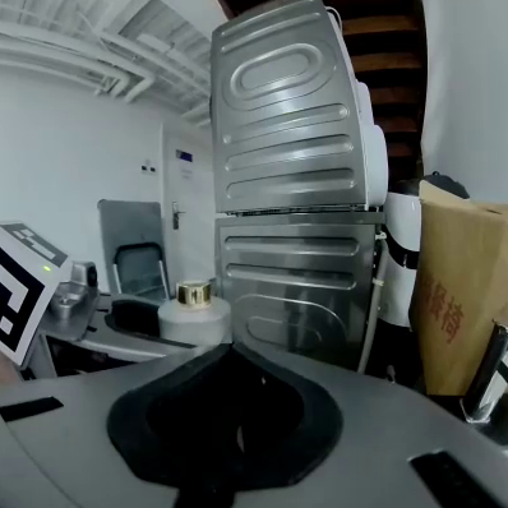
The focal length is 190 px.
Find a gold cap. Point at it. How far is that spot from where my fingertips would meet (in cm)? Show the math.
Where the fingertips would meet: pixel (219, 341), depth: about 10.7 cm
Gold cap: pixel (192, 294), depth: about 16.0 cm
Ahead = object depth - fingertip depth = 16.0 - 10.7 = 5.3 cm
Right of the fingertips: about -2.6 cm
Down from the fingertips: about -1.6 cm
Straight-line distance = sqrt(ahead^2 + right^2 + down^2) = sqrt(5.3^2 + (-2.6)^2 + (-1.6)^2) = 6.1 cm
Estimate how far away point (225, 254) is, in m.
0.65
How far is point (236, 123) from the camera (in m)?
0.56
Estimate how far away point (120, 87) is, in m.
1.32
